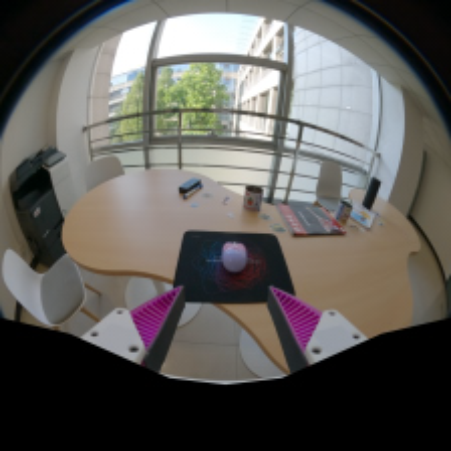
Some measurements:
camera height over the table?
0.357 meters.
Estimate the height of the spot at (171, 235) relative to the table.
0.000 meters.
